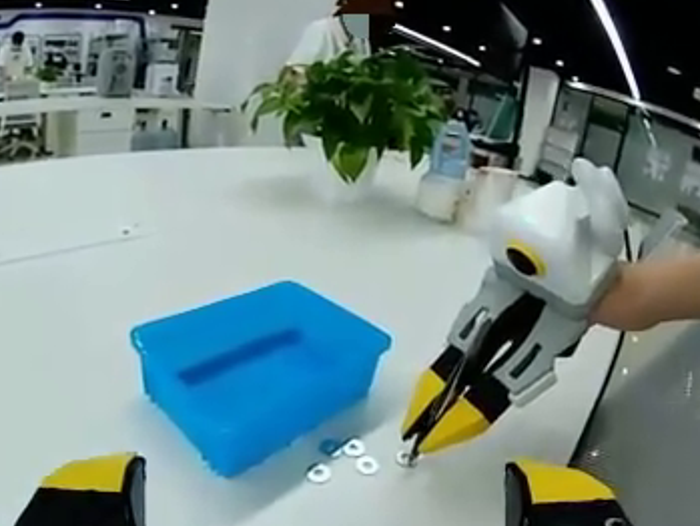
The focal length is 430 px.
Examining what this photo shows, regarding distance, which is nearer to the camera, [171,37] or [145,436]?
[145,436]

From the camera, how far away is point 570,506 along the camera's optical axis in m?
0.08

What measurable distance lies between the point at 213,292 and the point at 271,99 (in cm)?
47.3

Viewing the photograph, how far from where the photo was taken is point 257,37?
2657 mm

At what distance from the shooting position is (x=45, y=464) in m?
0.20

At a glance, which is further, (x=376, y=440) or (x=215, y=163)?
(x=215, y=163)

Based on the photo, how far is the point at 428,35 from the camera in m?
4.56

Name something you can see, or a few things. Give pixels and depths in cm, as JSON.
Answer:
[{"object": "potted plant", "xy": [358, 109], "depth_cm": 69.0}, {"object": "blue container", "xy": [259, 364], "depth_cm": 34.5}, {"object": "washers", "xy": [354, 448], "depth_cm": 28.2}]

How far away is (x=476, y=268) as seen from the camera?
65.7 cm

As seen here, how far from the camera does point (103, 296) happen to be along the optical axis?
1.270 ft

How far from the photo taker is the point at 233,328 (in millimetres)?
345

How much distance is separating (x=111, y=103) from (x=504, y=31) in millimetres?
2286

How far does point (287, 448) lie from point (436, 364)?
0.382 feet

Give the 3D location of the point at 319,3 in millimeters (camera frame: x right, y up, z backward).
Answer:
(-213, 2000, -2812)

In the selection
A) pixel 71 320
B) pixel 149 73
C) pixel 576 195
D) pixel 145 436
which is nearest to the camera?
pixel 576 195

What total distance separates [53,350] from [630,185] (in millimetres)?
5569

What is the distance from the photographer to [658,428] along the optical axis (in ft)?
0.90

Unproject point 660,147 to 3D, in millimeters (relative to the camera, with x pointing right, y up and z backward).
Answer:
(3766, 1361, -3953)
